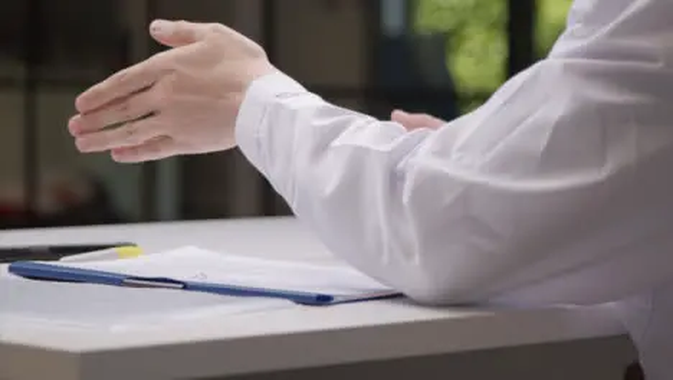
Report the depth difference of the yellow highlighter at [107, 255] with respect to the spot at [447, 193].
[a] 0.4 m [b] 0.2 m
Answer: a
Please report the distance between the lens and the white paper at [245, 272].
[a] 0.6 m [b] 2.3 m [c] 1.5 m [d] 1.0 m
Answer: c
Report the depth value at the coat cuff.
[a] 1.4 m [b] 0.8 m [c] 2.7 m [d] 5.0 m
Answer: a
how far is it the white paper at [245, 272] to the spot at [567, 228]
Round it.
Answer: 0.3 m.
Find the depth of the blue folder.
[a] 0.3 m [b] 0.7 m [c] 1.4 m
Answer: c
